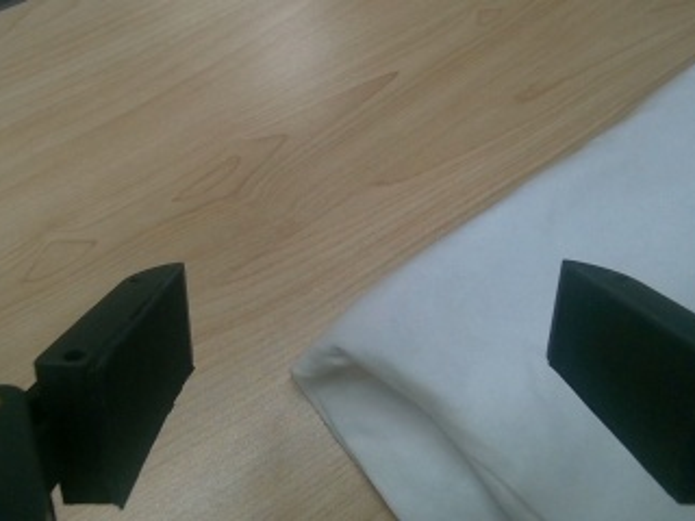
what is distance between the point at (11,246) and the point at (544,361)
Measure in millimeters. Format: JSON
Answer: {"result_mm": 221}
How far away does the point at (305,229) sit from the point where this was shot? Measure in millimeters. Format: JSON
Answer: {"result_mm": 202}
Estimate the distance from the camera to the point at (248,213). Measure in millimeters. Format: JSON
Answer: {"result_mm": 205}
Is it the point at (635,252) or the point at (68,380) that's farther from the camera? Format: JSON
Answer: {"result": "point at (635,252)"}
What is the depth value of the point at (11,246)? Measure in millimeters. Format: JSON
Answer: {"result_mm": 193}
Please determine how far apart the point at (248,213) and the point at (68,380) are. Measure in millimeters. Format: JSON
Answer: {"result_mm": 148}
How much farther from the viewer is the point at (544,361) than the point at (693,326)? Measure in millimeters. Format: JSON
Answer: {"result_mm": 103}
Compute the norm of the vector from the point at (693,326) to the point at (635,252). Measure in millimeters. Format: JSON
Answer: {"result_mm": 143}
